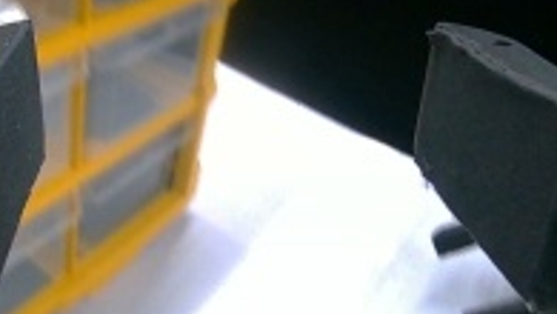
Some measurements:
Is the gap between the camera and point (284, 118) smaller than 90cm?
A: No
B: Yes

B

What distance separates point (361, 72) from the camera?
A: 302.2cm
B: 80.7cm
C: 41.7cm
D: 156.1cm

D

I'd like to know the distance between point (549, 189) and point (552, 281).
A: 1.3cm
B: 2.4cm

A

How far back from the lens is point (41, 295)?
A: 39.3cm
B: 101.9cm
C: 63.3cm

A

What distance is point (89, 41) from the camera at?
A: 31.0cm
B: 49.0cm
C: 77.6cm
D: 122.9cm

A

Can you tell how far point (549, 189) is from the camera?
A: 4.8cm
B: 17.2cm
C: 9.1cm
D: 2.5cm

C

